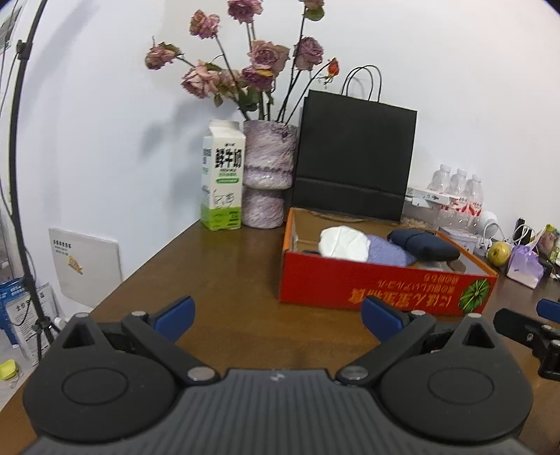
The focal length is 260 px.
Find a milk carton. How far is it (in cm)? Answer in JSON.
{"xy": [222, 177], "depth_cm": 52.2}
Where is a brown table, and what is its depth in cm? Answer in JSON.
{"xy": [224, 266], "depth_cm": 40.1}
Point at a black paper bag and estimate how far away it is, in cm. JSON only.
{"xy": [354, 161], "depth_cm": 54.0}
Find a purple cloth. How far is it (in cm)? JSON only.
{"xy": [389, 250], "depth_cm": 39.5}
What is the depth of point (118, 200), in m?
0.73
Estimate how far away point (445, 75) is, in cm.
53.6
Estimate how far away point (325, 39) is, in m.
0.55
